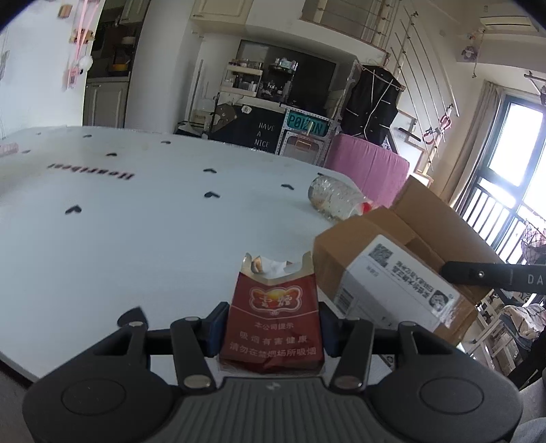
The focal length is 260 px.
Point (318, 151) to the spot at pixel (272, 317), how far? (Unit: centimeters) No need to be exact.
Somewhere around 217 centimeters.

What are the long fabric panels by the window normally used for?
Blocking light and giving privacy

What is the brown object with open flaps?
It is an open cardboard box.

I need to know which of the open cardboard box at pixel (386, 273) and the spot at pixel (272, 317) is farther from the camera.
The open cardboard box is further away.

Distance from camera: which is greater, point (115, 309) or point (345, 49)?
Point (345, 49) is farther.

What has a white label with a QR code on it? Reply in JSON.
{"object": "cardboard box"}

